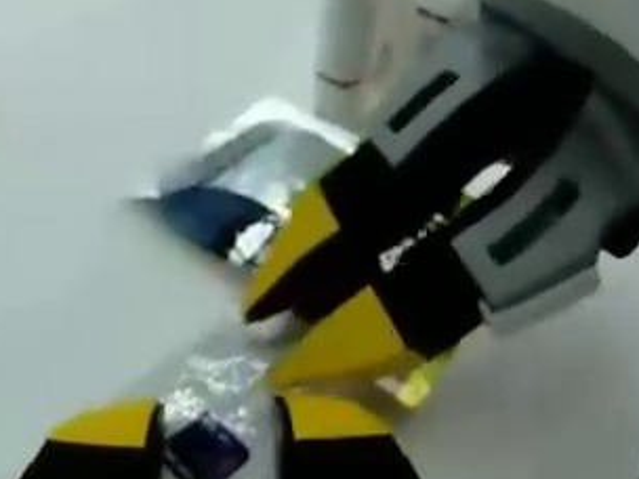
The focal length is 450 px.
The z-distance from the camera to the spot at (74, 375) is 13.5 centimeters.
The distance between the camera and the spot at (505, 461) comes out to 14.2 centimeters.
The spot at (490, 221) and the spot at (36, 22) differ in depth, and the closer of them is the spot at (490, 221).
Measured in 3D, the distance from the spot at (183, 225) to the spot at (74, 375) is 7.9 centimeters.
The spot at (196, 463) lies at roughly 12.4 centimeters from the camera.
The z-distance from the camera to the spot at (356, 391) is 15.3 centimeters.
